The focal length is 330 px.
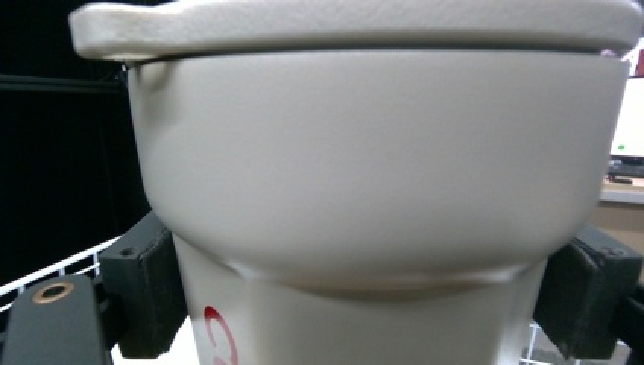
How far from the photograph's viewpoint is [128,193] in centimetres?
122.1

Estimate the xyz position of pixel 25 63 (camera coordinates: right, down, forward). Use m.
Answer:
(-0.820, -0.329, 0.909)

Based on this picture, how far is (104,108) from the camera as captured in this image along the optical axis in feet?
3.711

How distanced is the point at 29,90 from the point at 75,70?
0.482ft

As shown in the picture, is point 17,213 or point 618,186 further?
point 618,186

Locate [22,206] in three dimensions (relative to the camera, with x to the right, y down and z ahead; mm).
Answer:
(-867, 69, 949)

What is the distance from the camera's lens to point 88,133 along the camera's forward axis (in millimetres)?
1099

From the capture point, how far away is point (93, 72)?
108.4 centimetres

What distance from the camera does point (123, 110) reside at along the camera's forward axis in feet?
3.880

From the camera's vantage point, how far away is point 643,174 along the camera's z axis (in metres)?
1.348

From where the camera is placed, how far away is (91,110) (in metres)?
1.099

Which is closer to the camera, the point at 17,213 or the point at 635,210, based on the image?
the point at 17,213

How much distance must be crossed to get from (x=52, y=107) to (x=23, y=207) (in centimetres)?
30.8

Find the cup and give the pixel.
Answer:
(371,198)

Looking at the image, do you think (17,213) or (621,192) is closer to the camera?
(17,213)

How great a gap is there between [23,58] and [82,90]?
16.2cm

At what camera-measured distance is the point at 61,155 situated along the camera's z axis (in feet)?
3.382

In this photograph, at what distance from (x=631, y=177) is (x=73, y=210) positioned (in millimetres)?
2083
